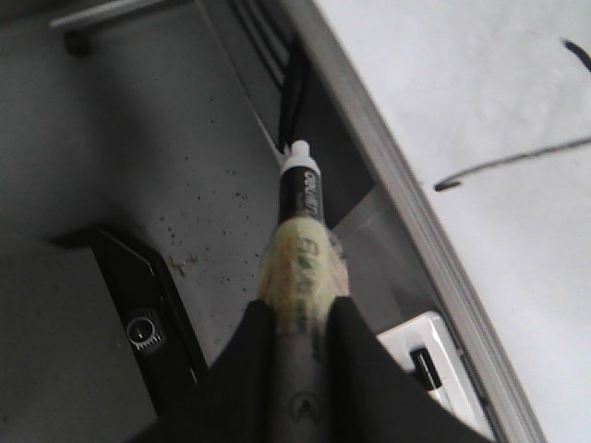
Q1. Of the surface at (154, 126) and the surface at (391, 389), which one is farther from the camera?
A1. I think the surface at (154, 126).

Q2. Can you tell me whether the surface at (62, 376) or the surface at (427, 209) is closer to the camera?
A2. It looks like the surface at (427, 209) is nearer.

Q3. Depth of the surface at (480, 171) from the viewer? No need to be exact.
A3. It's about 227 mm away.

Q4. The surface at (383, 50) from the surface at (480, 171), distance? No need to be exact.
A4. It comes to 84 mm.

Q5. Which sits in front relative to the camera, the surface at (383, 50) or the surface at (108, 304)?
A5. The surface at (383, 50), by the look of it.

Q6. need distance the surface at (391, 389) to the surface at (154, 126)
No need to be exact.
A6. About 1111 mm.

